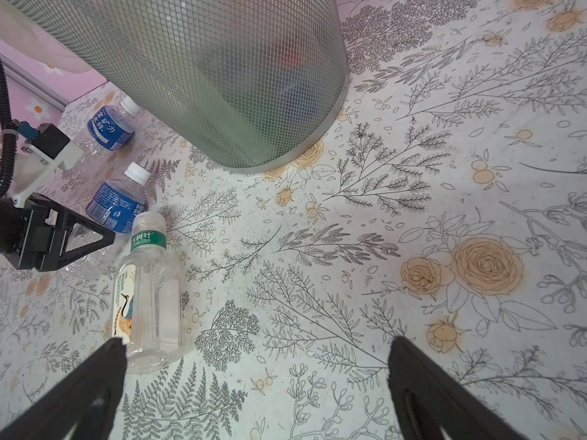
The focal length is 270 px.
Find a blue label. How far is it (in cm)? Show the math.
Position in the image: (113, 210)
Edges: (105, 226), (124, 194)
Size in the image = sqrt((124 - 105)^2 + (226 - 194)^2) = 37 px
Actual size: about 4.7 cm
Depth = focal length * actual size / size in the image = 270 * 4.7 / 37 = 34.3 cm
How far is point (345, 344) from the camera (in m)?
0.21
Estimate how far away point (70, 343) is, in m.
0.38
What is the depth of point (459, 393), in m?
0.07
